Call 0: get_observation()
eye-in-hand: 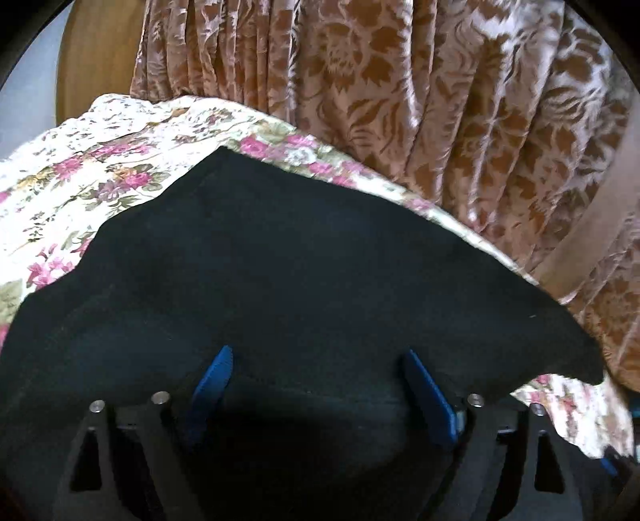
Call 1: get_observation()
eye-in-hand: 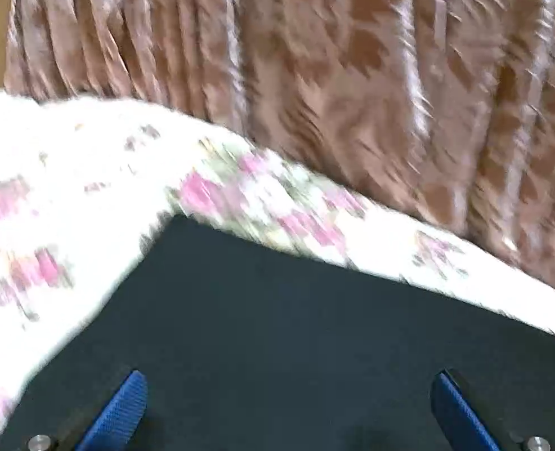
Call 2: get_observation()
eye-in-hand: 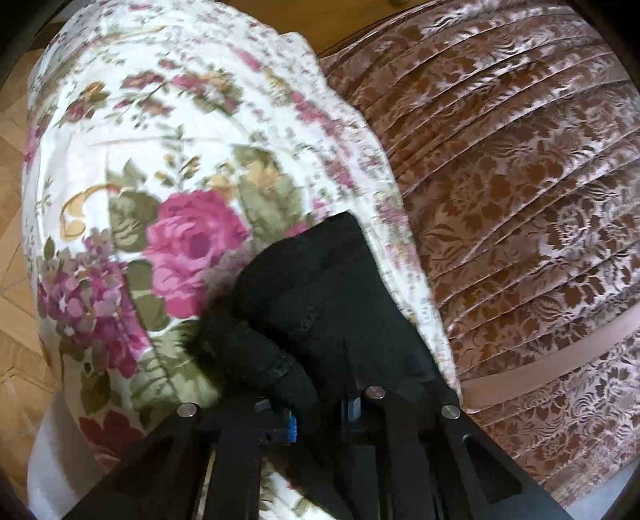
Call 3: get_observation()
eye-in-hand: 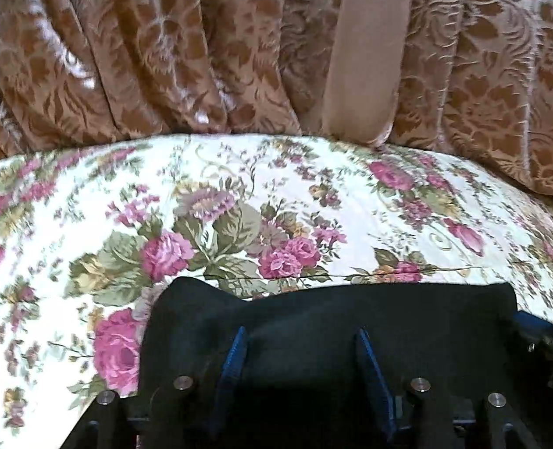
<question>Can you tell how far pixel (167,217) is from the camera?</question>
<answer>I'd estimate 24.3 cm.</answer>
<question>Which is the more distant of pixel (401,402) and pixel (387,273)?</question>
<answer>Pixel (387,273), I'd say.</answer>
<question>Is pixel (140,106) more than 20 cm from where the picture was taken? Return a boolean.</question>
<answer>true</answer>
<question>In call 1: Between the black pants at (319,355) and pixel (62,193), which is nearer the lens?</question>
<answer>It looks like the black pants at (319,355) is nearer.</answer>
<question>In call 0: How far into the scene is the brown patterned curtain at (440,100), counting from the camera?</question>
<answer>Its depth is about 25.9 cm.</answer>
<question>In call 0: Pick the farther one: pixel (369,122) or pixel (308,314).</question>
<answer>Pixel (369,122) sits farther back.</answer>
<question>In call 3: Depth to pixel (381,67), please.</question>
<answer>30.7 cm from the camera.</answer>
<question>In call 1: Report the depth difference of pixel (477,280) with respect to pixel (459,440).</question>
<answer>by 22.2 cm</answer>
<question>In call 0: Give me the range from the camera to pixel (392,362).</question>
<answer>Roughly 12.3 cm.</answer>
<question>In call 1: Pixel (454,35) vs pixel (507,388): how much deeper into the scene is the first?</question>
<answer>My estimate is 12.2 cm.</answer>
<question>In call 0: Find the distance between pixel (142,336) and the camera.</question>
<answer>9.6 cm.</answer>
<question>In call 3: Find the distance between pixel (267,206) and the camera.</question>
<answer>Approximately 26.9 cm.</answer>
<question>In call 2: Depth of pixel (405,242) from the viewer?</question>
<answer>49.1 cm or so.</answer>
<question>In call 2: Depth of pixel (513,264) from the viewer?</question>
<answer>That's 45.2 cm.</answer>
